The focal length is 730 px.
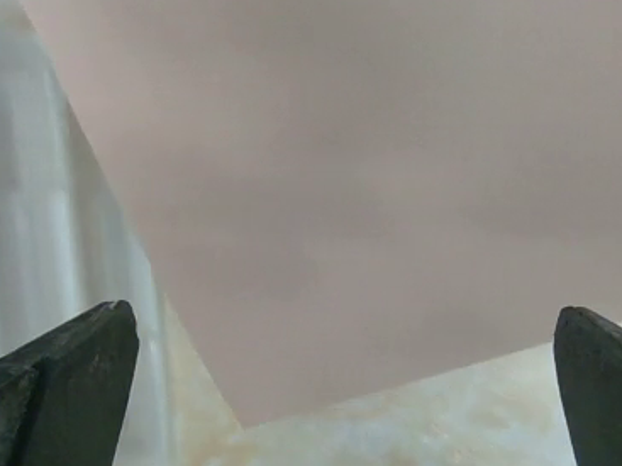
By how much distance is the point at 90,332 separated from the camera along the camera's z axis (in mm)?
127

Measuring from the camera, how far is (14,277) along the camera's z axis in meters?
0.329

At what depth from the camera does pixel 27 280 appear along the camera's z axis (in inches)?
13.22

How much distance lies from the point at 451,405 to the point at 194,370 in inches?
5.79

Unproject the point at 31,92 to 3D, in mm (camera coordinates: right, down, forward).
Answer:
(-132, -67, 351)

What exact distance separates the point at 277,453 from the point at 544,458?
5.60 inches

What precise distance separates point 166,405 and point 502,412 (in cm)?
19.0

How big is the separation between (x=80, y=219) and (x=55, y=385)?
27.2cm

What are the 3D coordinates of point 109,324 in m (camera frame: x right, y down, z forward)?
(-0.037, 0.017, 0.136)

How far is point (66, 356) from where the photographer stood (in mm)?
116

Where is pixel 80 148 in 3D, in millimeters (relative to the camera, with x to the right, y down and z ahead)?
(-116, -43, 376)

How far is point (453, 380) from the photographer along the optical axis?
14.42 inches

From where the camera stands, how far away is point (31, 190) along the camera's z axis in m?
0.343

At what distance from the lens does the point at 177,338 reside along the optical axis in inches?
16.64

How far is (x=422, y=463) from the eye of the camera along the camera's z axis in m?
0.374

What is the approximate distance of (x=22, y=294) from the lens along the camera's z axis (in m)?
0.332
